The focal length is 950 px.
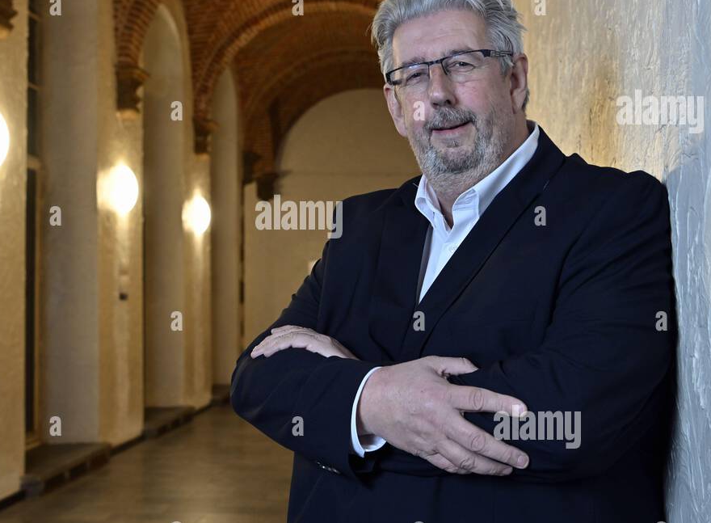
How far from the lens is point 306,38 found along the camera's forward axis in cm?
1645

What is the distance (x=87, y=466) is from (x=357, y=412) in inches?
286

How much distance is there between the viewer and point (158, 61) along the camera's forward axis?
1228cm

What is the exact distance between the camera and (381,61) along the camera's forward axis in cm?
195

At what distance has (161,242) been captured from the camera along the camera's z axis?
12282 millimetres

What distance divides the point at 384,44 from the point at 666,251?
0.71 m

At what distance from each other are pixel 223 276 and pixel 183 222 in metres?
3.72

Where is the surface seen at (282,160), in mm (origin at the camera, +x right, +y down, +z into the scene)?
(-1491, -2056, 19196)

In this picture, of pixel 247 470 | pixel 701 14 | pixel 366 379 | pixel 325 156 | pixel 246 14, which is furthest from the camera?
pixel 325 156

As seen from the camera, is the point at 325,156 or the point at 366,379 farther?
the point at 325,156

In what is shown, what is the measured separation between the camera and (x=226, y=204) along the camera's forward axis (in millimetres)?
15783

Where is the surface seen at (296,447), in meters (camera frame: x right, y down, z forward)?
(-0.10, 0.32, 1.63)

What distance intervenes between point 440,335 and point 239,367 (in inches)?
19.2

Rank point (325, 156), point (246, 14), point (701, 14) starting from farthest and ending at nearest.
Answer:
point (325, 156), point (246, 14), point (701, 14)

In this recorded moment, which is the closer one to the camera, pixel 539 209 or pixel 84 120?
pixel 539 209

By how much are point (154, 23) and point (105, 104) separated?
3.11 metres

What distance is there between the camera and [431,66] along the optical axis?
1754 mm

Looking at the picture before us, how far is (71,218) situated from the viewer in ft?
28.9

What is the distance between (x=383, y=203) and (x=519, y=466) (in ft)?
2.36

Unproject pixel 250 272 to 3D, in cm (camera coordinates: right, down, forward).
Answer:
(-202, 20, 1821)

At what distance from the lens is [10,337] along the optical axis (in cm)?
695

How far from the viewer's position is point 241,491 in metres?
7.52

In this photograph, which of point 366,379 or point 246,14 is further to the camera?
point 246,14
